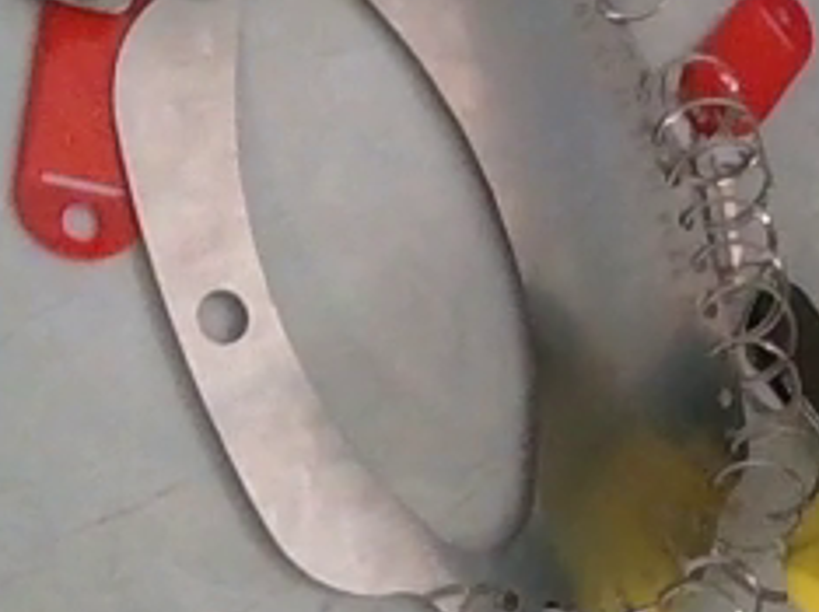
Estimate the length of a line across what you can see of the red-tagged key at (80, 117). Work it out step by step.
Real span: about 4.1 cm
Opposite edges: (74, 256), (85, 8)
Span in pixels = sqrt((85 - 74)^2 + (256 - 8)^2) = 248 px
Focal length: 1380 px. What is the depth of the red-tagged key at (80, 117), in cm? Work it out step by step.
Distance from the camera = focal length * real span / span in pixels = 1380 * 4.1 / 248 = 22.8 cm
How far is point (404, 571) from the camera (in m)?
0.247
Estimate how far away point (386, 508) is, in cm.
24.6
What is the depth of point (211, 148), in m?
0.236
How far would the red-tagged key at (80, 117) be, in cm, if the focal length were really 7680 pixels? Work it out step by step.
Distance from the camera = focal length * real span / span in pixels = 7680 * 4.1 / 248 = 127.0 cm
